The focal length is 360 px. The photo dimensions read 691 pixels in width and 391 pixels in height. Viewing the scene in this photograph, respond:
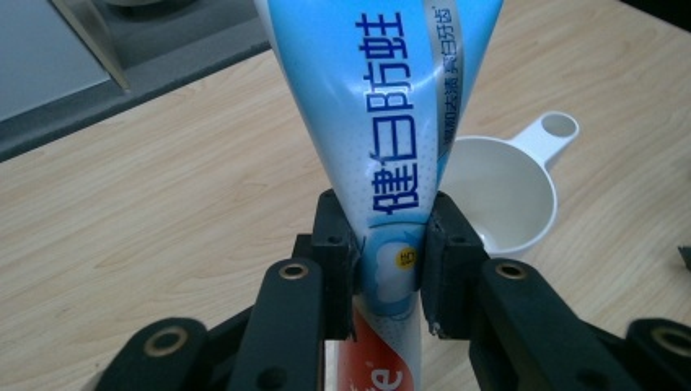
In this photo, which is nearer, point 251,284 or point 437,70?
point 437,70

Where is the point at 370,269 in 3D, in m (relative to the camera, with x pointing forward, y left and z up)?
(0.088, -0.006, -0.018)

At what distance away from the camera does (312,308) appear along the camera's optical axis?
0.061 metres

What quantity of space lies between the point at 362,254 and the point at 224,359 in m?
0.038

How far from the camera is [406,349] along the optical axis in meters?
0.097

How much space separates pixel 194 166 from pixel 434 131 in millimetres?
318

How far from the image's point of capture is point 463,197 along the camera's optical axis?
0.256 metres

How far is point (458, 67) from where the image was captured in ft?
0.264

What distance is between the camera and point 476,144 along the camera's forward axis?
21.3 cm

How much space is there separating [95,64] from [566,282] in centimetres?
159.8

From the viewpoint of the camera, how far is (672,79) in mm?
355

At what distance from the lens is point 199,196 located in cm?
32.9

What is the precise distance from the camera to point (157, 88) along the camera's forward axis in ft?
4.616

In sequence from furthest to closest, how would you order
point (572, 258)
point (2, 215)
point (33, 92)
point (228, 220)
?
point (33, 92)
point (2, 215)
point (228, 220)
point (572, 258)

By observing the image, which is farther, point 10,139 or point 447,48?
point 10,139

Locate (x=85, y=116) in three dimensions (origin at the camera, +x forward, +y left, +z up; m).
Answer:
(1.328, 0.985, 0.300)

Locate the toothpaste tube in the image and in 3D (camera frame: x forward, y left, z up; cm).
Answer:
[391, 123], at (7.8, -1.0, 1.6)

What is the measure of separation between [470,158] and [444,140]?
15.3cm
